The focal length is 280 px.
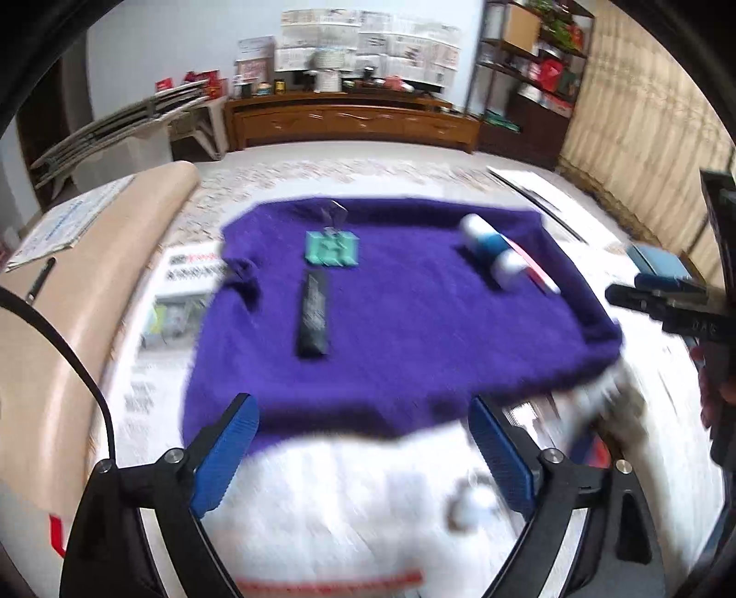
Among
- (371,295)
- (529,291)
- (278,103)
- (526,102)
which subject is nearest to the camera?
(371,295)

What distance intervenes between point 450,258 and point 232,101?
1.98m

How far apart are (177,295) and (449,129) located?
7.112 feet

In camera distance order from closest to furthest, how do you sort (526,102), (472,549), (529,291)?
1. (472,549)
2. (529,291)
3. (526,102)

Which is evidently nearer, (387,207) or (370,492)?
(370,492)

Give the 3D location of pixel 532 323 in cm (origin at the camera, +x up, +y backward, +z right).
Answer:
(-0.3, -22.5, 15.3)

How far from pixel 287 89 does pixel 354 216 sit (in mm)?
1922

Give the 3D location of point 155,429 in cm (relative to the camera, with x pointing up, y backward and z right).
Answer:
(-7.6, -14.6, -14.4)

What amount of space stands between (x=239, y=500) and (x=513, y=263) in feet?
0.90

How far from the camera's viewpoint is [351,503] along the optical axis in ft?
0.45

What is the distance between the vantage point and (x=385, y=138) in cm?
172.2

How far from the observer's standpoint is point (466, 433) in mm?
166

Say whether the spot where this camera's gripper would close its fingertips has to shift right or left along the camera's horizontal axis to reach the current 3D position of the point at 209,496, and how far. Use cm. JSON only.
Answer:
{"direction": "left", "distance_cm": 4.6}

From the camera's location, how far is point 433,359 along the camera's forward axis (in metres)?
0.20

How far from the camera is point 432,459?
0.15 meters

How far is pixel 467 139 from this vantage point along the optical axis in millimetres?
1740

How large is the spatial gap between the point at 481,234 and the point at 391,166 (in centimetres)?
26.0

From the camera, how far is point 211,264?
0.25 meters

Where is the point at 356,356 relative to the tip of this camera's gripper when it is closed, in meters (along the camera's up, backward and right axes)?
(0.010, -0.062, -0.005)

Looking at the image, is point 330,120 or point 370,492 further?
point 330,120

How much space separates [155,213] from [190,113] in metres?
1.78

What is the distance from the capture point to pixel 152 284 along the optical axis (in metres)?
0.23

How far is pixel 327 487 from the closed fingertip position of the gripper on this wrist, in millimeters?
65

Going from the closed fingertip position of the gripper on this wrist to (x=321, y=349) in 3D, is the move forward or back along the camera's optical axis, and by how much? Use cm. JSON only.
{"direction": "forward", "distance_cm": 5.3}

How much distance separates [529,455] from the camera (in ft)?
0.22

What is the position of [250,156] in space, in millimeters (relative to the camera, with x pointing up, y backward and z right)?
(1056, -1501, -732)
